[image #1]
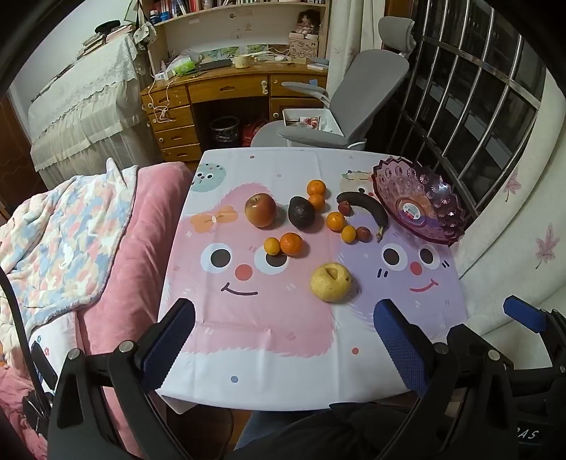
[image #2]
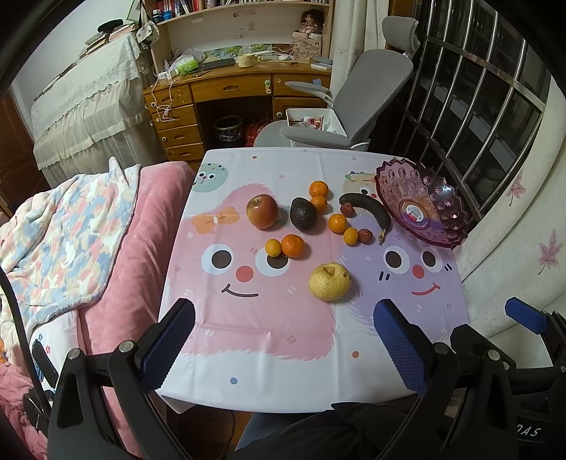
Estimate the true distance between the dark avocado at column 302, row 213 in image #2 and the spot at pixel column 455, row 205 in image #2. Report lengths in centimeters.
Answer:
Close to 42.1 centimetres.
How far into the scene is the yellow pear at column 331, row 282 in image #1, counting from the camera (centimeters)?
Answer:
34.2 centimetres, roughly.
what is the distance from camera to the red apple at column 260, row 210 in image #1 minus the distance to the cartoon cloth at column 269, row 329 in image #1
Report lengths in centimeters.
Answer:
Depth difference is 7.2 centimetres.
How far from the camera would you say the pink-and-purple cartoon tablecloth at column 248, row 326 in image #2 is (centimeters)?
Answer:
About 35.5 centimetres.
